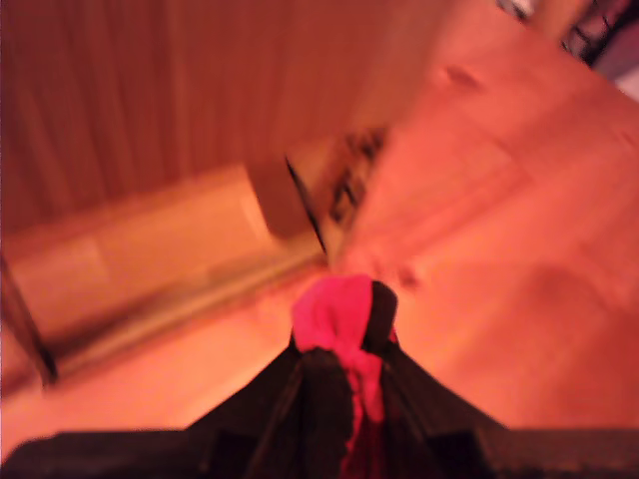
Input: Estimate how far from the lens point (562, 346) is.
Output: 255 mm
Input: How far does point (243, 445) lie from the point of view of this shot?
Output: 63 mm
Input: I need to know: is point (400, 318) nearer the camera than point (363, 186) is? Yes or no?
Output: no
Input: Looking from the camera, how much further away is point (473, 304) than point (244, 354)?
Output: 44 mm
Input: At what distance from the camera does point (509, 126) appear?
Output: 371 mm
